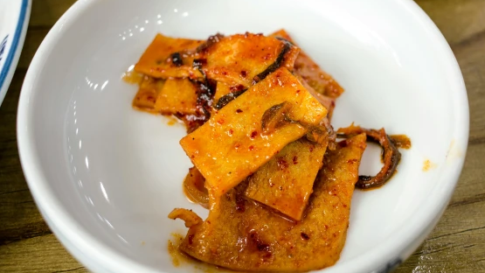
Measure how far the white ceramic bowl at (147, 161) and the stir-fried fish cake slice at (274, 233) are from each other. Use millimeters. about 47 mm
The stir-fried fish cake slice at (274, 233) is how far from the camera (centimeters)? about 18.0 cm
